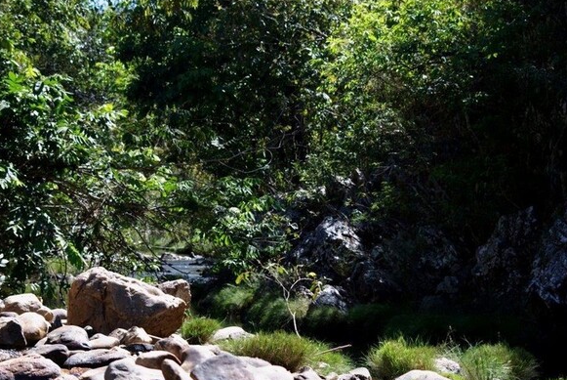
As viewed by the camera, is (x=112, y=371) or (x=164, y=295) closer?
(x=112, y=371)

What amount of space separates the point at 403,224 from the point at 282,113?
4.33 m

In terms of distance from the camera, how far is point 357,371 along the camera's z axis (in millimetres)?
9206

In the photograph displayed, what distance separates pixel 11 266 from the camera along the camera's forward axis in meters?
10.1

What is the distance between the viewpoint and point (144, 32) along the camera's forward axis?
18748mm

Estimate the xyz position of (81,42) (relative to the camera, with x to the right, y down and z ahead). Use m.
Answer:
(-5.45, -3.97, 22.91)

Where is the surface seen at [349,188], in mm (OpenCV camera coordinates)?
(1250, -37, 16060)

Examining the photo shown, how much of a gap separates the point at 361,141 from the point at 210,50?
5876mm

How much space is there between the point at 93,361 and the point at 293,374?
1.88 meters

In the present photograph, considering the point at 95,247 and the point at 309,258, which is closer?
the point at 95,247

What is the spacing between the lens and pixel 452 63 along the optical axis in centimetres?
1306

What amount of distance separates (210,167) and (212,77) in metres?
3.20

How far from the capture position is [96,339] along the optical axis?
29.0 feet

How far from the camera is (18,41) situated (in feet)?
47.3

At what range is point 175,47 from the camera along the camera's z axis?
19.0m

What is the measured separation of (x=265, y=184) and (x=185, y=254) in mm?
8150

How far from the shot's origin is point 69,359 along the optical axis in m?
7.98

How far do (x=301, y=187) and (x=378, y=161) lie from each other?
2.75 metres

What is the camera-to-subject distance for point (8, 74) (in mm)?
9710

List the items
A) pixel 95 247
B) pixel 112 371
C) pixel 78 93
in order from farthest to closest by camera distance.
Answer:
pixel 78 93, pixel 95 247, pixel 112 371

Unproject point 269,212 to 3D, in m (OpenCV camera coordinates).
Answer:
(-0.25, 0.42, 15.76)

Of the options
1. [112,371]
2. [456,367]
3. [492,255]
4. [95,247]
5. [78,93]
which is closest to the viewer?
[112,371]

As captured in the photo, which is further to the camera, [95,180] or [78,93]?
[78,93]
